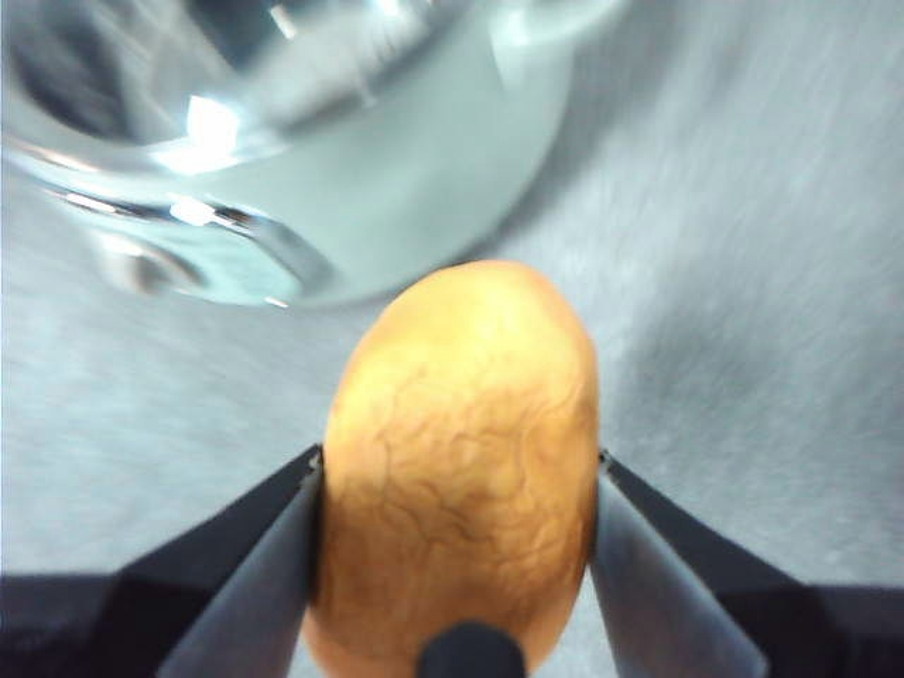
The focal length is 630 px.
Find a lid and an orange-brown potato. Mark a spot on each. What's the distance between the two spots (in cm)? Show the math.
Lid: at (184, 85), depth ≈ 32.5 cm
Orange-brown potato: at (459, 445), depth ≈ 9.7 cm
Gap in the image plane ≈ 20.2 cm
Depth gap = 32.5 − 9.7 = 22.8 cm
Total distance = √(gap in the image plane² + depth gap²) = √(20.2² + 22.8²) = 30.5 cm
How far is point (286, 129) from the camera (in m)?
0.193
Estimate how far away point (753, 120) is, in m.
0.314
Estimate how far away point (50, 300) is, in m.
0.361
